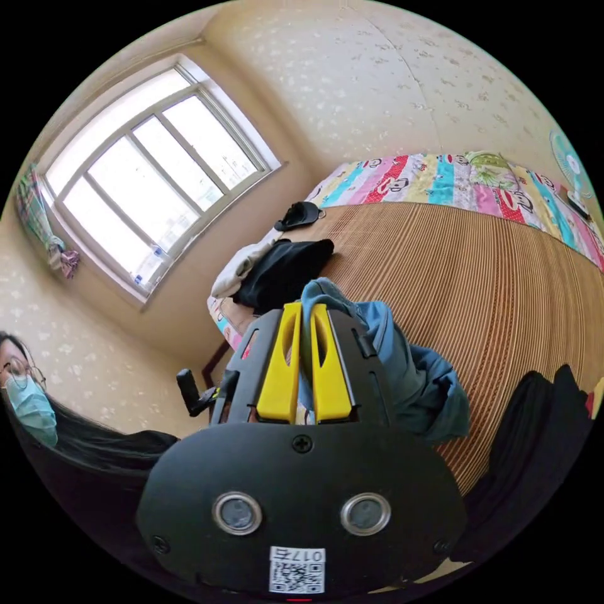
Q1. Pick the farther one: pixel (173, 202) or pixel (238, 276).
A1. pixel (173, 202)

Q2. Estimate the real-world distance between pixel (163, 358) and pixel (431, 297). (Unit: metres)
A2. 2.12

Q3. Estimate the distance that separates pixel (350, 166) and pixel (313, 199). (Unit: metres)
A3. 0.59

